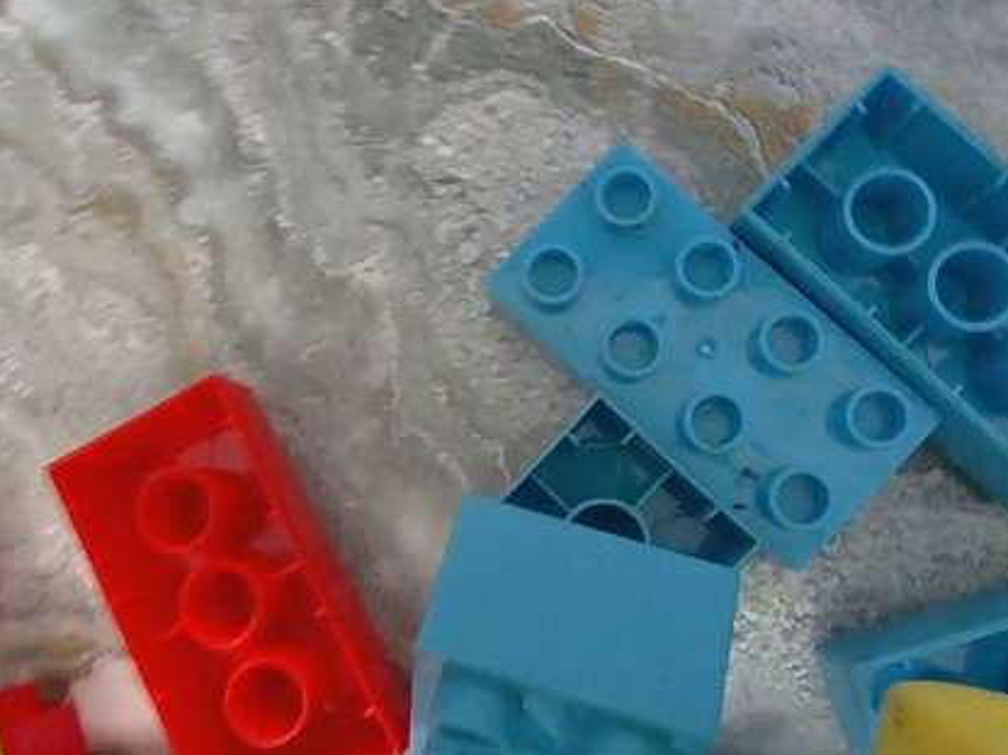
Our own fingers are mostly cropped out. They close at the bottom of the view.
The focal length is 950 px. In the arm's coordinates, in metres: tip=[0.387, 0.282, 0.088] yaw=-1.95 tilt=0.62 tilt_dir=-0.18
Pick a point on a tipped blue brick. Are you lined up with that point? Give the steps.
Tipped blue brick: at (581, 646)
Spot straight below the gripper: (440, 732)
Error right in the image ~ 0.015 m
Error up in the image ~ 0.009 m
Image right, in the arm's axes = (cos(yaw), sin(yaw)) = (cos(-1.95), sin(-1.95)) = (-0.370, -0.929)
Image up, in the arm's axes = (-sin(yaw), cos(yaw)) = (0.929, -0.370)
Move = error right * image right + error up * image up = 0.015 * (-0.370, -0.929) + 0.009 * (0.929, -0.370) = (0.003, -0.017) m
New position = tip + move = (0.387, 0.282) + (0.003, -0.017) = (0.390, 0.265) m
Distance to move = sqrt(0.003**2 + (-0.017)**2) = 0.017 m
Lined up (within 0.02 m)? 0.017 < 0.02, so yes
